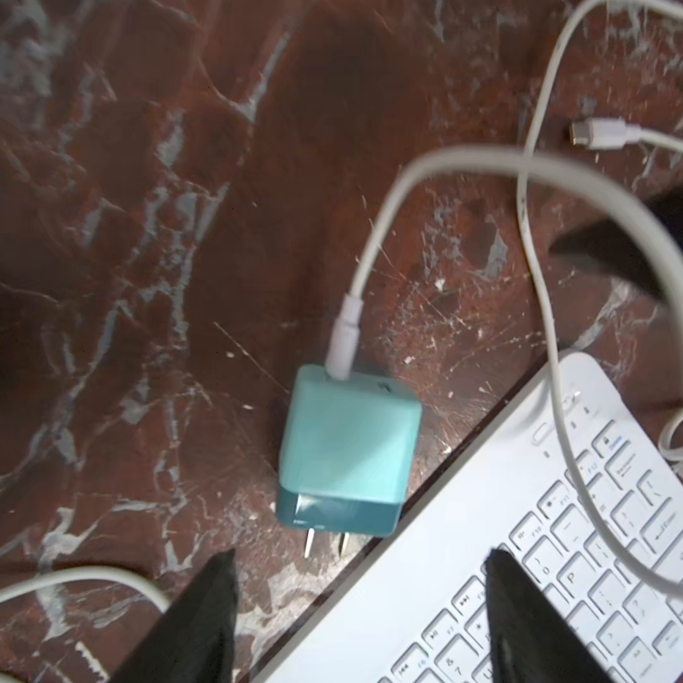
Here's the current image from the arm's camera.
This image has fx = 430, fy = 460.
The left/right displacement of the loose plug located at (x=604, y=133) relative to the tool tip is 9.6 cm right.
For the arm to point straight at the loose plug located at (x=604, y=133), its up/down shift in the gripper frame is 7.8 cm up.
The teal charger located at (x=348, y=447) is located 4.1 cm from the end effector's fingertips.
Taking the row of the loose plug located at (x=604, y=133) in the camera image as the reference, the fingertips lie below it.
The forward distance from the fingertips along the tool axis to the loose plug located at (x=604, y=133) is 12.1 cm.
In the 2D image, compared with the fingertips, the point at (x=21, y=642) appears lower.
